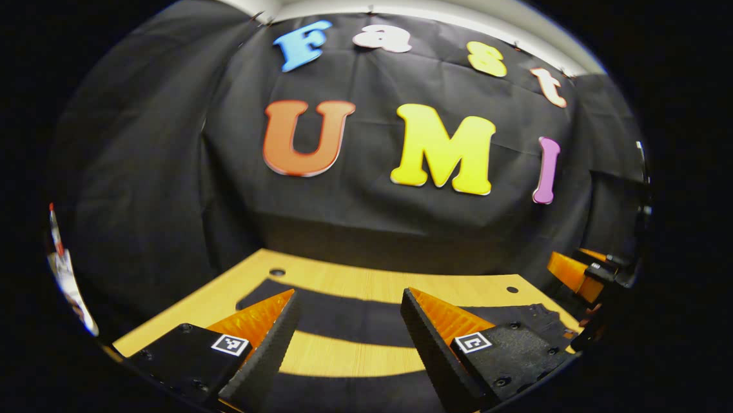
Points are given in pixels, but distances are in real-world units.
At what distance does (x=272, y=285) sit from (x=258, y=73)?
2.772 ft

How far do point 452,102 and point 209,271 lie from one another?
1.121 metres

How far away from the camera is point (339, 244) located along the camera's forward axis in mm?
647

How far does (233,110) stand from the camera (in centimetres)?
55.7

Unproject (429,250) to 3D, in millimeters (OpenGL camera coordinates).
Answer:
(210, -166, -651)

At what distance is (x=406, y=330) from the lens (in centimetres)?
34.8

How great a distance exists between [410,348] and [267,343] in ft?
1.121

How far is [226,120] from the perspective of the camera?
557 millimetres

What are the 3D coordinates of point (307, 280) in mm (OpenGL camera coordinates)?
(-164, -237, -531)

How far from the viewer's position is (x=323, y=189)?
0.616m

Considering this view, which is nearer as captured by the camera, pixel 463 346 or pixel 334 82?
pixel 463 346

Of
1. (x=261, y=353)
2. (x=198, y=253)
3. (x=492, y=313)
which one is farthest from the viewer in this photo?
(x=198, y=253)

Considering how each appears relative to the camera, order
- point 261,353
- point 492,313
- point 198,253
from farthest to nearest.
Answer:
point 198,253 → point 492,313 → point 261,353

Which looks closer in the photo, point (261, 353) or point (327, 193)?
point (261, 353)

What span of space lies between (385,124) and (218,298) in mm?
706

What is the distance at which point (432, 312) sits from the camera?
0.351 feet

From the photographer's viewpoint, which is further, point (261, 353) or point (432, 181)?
point (432, 181)

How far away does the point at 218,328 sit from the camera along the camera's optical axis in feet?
0.233

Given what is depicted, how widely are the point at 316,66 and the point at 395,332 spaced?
3.012 feet

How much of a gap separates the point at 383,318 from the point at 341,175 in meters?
0.458

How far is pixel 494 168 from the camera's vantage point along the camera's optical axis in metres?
0.600

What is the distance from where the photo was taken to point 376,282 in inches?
22.85

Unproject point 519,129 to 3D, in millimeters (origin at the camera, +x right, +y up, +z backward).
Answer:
(584, 331, -569)
